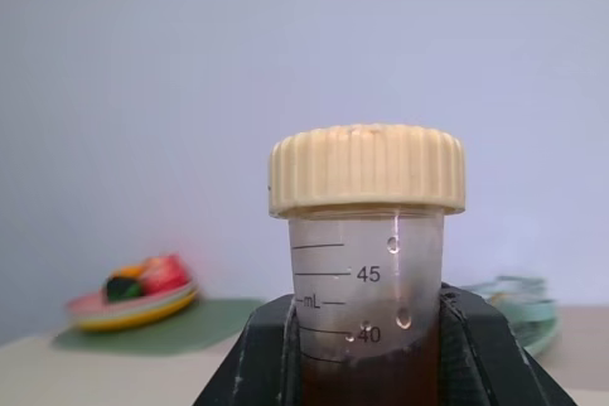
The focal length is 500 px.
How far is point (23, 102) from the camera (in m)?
0.849
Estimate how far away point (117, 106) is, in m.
0.782
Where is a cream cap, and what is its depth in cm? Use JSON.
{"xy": [354, 163], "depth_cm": 7.3}
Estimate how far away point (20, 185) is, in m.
0.907
